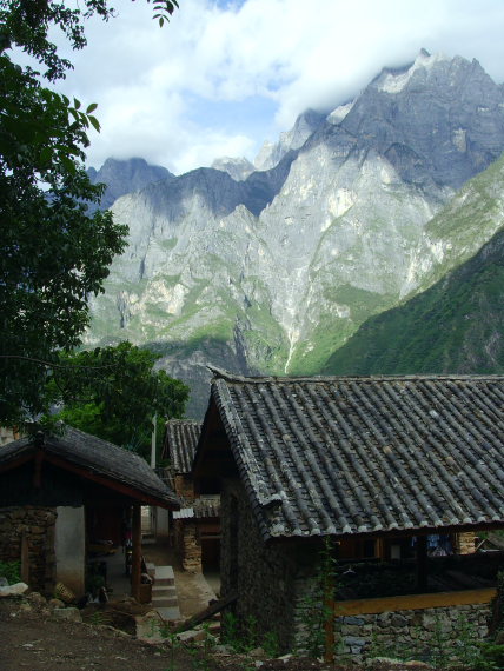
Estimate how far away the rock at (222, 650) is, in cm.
835.9
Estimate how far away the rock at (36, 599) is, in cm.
929.3
